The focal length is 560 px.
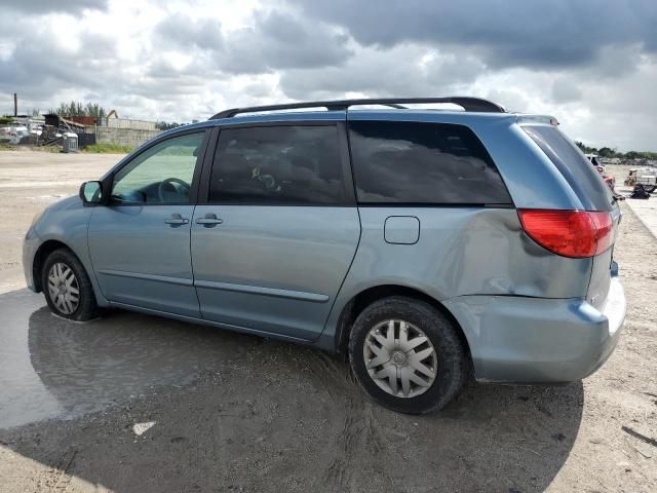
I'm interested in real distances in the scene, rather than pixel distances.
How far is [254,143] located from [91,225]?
5.51 ft

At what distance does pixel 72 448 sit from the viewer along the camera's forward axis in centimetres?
292

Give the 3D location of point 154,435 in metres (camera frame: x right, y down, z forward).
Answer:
(-0.94, 1.03, 3.05)

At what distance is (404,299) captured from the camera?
10.5ft

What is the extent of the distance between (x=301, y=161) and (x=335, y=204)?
405mm

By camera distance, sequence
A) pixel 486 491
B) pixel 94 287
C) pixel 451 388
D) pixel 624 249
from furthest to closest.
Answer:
pixel 624 249
pixel 94 287
pixel 451 388
pixel 486 491

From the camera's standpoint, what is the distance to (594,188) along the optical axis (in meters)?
3.18

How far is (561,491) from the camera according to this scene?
2645 millimetres

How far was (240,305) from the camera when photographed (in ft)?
12.5

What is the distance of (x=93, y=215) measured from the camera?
4578 millimetres

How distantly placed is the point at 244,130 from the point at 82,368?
6.55 ft

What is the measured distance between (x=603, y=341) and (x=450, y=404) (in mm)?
994

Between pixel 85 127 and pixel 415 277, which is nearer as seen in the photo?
pixel 415 277

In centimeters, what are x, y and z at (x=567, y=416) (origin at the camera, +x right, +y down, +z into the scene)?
(142, 101, 336)

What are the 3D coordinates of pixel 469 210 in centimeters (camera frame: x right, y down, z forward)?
(75, -19, 298)

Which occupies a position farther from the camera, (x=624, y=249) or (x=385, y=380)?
(x=624, y=249)

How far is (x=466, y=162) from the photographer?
3057 millimetres

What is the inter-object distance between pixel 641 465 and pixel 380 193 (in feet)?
6.43

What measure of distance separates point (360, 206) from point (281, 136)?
80 centimetres

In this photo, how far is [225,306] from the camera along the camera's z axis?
12.8 ft

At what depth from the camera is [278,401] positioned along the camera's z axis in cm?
347

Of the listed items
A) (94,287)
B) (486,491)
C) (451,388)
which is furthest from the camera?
(94,287)

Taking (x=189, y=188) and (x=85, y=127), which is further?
(x=85, y=127)
